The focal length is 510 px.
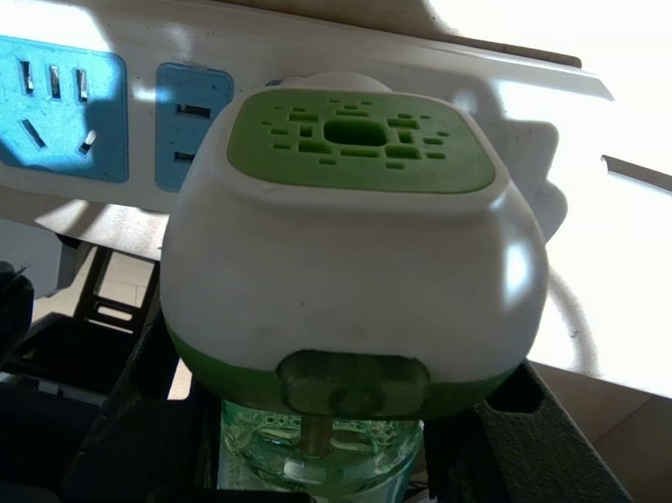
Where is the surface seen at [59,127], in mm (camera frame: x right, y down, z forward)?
(-83, -38, 146)

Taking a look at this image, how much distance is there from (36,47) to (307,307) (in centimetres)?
12.2

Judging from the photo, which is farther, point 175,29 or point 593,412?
point 593,412

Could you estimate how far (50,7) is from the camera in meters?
0.127

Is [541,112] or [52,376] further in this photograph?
[52,376]

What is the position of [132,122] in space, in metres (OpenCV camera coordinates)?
(-0.060, -0.038, 0.145)

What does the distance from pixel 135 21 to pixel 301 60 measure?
0.147ft

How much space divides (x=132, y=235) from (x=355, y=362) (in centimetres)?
14.1

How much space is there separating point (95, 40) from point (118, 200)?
0.162ft

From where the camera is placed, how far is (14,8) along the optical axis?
127 millimetres

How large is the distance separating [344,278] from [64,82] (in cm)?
11.9

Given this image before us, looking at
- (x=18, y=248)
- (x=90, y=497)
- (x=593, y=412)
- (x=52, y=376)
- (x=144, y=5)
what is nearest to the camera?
(x=90, y=497)

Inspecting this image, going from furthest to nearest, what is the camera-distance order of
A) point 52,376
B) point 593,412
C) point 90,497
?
point 593,412
point 52,376
point 90,497

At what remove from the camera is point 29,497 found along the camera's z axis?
325mm

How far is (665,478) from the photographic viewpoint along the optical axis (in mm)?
1516

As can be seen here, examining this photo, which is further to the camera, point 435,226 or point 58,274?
point 58,274

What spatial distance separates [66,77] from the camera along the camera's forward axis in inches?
5.41

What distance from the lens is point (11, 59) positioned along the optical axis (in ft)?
0.439

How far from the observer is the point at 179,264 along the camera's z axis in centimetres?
6.9

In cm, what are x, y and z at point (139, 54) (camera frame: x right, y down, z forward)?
(-5.4, -5.4, 13.5)

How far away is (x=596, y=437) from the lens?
5.504ft

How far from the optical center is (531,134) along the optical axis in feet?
0.492

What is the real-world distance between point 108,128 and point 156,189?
0.023 m
